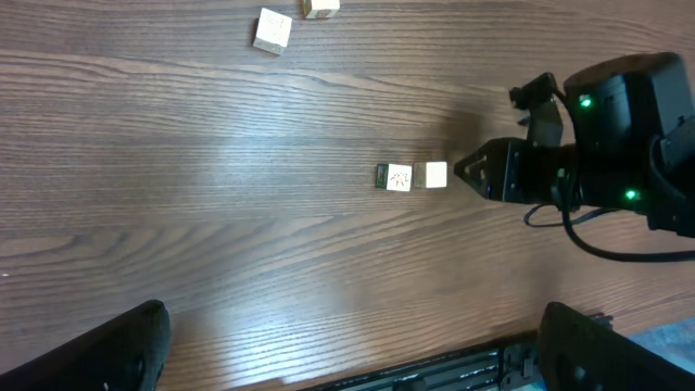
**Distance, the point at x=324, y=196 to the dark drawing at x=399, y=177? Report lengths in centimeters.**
8.9 cm

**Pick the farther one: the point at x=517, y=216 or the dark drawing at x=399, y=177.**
The point at x=517, y=216

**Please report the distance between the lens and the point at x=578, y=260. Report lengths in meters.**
0.578 m

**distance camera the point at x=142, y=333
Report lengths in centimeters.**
7.9 cm

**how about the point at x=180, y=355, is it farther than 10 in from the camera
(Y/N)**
Y

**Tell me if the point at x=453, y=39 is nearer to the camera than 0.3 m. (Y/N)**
N

